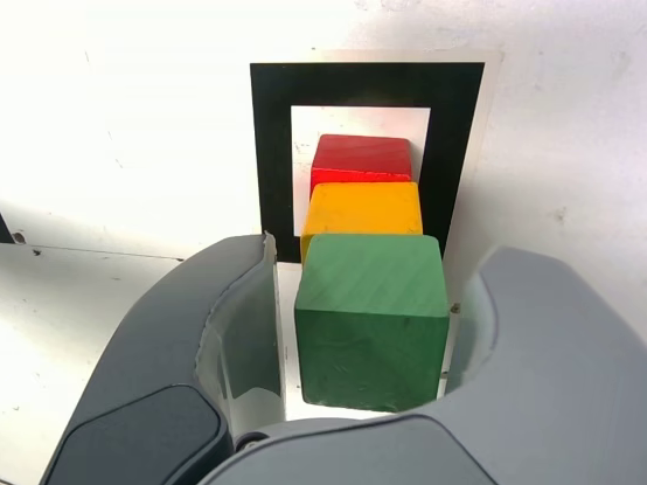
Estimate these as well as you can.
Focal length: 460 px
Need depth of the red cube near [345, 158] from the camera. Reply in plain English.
Looking through the camera, the red cube near [345, 158] is about 0.190 metres away.
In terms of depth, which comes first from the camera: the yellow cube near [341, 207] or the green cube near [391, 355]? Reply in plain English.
Between the yellow cube near [341, 207] and the green cube near [391, 355], the one closer to the camera is the green cube.
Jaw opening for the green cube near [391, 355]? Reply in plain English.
For the green cube near [391, 355], the width is 0.036 metres.
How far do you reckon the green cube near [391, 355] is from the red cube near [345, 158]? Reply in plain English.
Straight-line distance, the green cube near [391, 355] to the red cube near [345, 158]: 0.104 metres.
